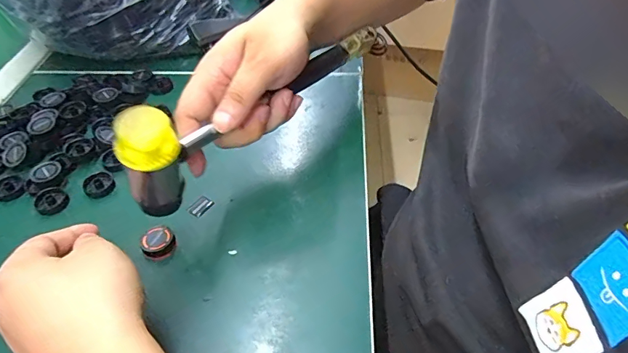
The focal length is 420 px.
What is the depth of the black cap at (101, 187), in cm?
37.2
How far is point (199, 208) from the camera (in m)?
0.360
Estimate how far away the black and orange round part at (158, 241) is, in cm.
32.7
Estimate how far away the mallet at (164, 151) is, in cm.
32.2
